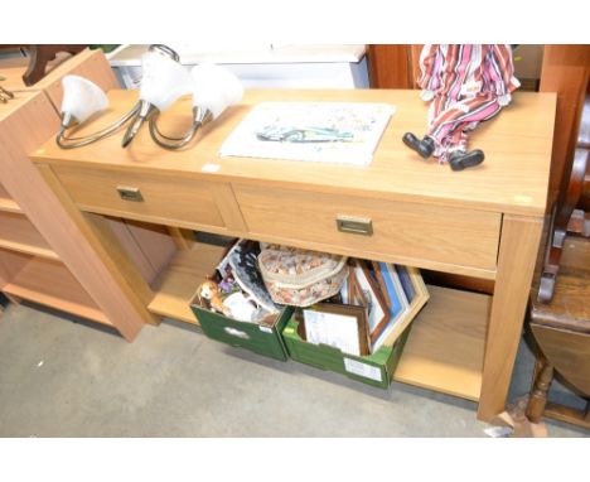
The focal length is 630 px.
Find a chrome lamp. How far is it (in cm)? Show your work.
Location: (151, 100)
Endpoints: (62, 117), (240, 82)
Size in pixels = √((240 − 62)² + (117 − 82)²) = 181 px
Actual size ≈ 47.7 cm
Depth = focal length × actual size ÷ size in pixels = 630 × 47.7 ÷ 181 = 166.0 cm
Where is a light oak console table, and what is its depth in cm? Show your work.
Location: (327, 192)
Endpoints: (35, 162), (535, 252)
Size in pixels = √((535 − 35)² + (252 − 162)²) = 508 px
Actual size ≈ 124.2 cm
Depth = focal length × actual size ÷ size in pixels = 630 × 124.2 ÷ 508 = 154.0 cm
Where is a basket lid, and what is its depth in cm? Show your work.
Location: (298, 265)
Endpoints: (259, 265), (342, 266)
Size in pixels = √((342 − 259)² + (266 − 265)²) = 83 px
Actual size ≈ 24.4 cm
Depth = focal length × actual size ÷ size in pixels = 630 × 24.4 ÷ 83 = 185.2 cm
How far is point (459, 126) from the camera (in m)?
1.44
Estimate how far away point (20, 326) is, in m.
2.62
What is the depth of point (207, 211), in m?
1.69
